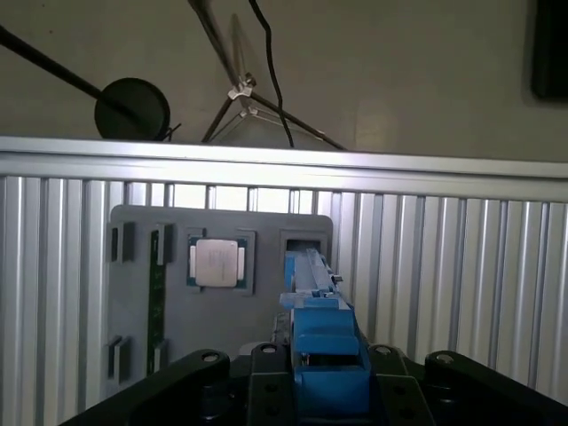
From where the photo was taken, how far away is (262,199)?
1.115 ft

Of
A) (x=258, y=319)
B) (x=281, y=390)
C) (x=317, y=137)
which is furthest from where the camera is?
(x=317, y=137)

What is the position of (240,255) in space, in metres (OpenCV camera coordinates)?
(-0.039, 0.033, 0.316)

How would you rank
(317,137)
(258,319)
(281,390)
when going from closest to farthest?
(281,390) → (258,319) → (317,137)

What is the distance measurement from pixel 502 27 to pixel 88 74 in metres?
1.368

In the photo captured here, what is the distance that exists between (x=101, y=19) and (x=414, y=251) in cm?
126.4

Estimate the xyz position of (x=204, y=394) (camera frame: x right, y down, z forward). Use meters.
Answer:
(-0.023, 0.052, 0.102)

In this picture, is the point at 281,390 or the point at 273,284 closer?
the point at 281,390

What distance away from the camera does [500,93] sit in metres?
1.139

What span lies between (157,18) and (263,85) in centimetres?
41.2

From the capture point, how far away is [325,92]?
3.716ft

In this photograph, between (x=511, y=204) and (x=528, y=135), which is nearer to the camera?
(x=511, y=204)

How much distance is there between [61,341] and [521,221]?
0.456m

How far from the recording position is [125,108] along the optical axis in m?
1.055

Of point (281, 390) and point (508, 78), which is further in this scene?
point (508, 78)

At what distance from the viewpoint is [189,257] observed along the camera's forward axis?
319 millimetres

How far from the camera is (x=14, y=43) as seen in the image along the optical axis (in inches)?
25.44

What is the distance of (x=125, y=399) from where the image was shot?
0.276 ft

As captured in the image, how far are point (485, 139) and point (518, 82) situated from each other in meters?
0.223

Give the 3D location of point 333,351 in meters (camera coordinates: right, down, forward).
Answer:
(0.016, 0.042, 0.110)

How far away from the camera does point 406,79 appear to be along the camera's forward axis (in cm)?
113.8

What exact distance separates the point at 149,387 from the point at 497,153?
130.3cm

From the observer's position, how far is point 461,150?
1136mm
